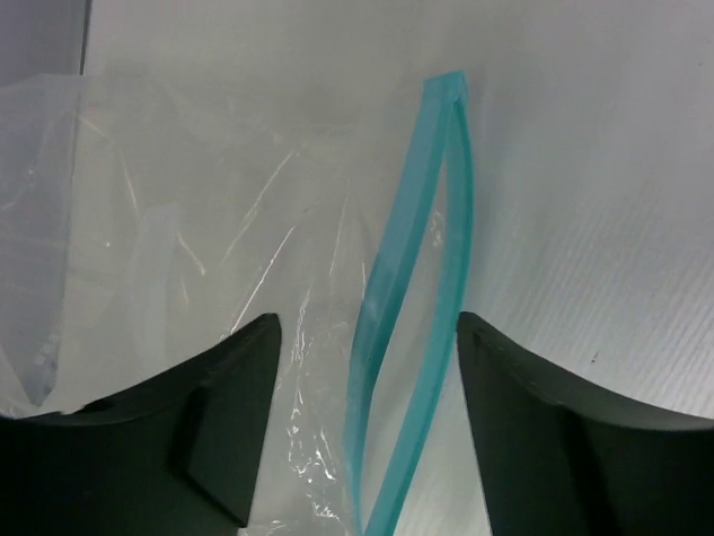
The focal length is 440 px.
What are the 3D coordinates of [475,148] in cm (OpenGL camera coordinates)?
(5.6, 5.7, -20.8)

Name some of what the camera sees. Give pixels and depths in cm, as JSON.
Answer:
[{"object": "zip strip", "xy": [419, 200], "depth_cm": 21.8}]

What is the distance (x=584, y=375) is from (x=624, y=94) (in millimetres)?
127

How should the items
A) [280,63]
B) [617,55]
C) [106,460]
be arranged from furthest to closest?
[280,63], [617,55], [106,460]

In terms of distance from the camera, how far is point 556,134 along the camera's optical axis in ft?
0.64

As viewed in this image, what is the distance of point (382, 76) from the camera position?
0.719 feet

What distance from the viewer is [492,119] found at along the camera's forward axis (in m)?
0.20

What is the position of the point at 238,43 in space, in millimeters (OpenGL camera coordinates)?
(-66, 126, -247)

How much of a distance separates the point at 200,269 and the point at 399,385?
0.482ft

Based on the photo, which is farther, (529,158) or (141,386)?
(529,158)

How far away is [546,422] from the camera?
0.243 feet

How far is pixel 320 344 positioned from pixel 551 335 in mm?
125

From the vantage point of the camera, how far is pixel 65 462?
0.167 feet

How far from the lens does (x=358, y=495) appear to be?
26.5cm

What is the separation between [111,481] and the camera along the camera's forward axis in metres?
0.06

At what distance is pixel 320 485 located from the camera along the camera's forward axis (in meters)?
0.28

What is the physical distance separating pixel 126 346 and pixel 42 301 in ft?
0.30

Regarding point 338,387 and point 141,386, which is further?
point 338,387
